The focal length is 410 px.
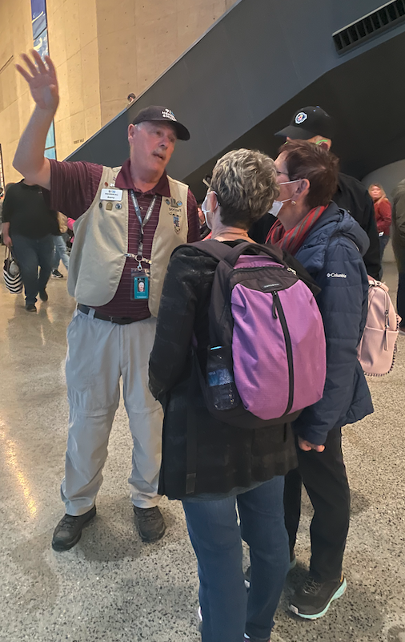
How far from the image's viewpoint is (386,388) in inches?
134

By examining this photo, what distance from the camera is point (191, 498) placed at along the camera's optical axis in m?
1.08

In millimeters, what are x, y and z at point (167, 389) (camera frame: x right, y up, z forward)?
(-95, -189, 1126)

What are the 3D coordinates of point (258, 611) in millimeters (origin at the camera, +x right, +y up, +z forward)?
(178, -916, 1295)

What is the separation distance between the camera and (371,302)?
1500mm

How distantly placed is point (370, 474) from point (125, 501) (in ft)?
4.50

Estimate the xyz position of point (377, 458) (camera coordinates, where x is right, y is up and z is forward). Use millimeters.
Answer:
(1050, -826, 2465)

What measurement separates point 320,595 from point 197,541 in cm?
75

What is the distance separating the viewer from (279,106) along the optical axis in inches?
248

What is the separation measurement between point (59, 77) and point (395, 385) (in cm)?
1328

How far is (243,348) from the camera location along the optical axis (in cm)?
97

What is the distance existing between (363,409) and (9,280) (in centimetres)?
538

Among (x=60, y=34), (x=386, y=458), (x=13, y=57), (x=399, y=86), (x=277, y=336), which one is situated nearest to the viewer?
(x=277, y=336)

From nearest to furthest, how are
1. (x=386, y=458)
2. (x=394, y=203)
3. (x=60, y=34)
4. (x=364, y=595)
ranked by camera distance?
(x=364, y=595) < (x=386, y=458) < (x=394, y=203) < (x=60, y=34)

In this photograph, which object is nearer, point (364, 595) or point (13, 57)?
point (364, 595)

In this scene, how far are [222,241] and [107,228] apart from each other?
0.75 m

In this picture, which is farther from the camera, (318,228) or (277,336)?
(318,228)

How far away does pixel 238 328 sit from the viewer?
97 centimetres

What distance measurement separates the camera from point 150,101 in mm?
8180

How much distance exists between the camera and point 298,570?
1728 mm

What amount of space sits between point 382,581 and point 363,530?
0.28m

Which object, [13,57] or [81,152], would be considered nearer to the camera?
[81,152]

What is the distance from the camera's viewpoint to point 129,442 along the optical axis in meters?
2.67
